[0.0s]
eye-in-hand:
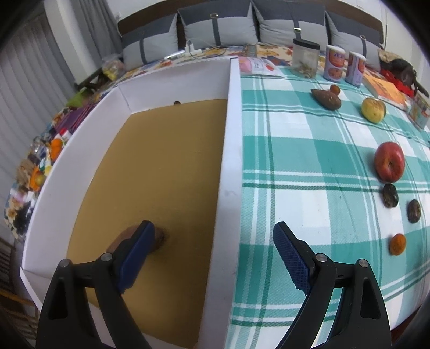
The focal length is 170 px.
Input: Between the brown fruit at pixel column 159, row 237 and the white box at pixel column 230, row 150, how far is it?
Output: 13.9 centimeters
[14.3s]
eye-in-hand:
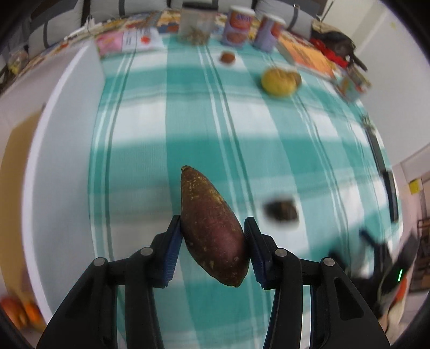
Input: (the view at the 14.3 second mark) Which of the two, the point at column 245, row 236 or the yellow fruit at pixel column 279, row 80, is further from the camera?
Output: the yellow fruit at pixel column 279, row 80
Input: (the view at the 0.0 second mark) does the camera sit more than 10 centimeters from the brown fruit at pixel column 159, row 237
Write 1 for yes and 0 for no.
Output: 1
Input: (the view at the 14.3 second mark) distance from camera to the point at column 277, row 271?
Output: 6.5 centimeters
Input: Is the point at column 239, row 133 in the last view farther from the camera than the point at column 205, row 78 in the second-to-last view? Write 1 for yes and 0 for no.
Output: 0
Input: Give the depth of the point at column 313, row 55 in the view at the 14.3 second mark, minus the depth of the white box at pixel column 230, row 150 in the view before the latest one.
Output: 24.4 centimeters
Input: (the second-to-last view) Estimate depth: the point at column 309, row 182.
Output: 20.5 centimeters
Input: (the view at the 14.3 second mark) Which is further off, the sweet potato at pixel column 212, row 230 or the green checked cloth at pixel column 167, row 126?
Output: the green checked cloth
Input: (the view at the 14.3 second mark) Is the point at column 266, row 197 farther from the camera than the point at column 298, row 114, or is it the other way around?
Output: the point at column 298, row 114
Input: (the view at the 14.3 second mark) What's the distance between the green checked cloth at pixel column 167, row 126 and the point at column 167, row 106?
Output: 3.8 centimeters
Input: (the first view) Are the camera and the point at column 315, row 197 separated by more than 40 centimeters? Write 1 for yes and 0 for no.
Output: 0
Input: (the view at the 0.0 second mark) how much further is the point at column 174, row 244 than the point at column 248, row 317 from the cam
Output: 5.9 centimeters
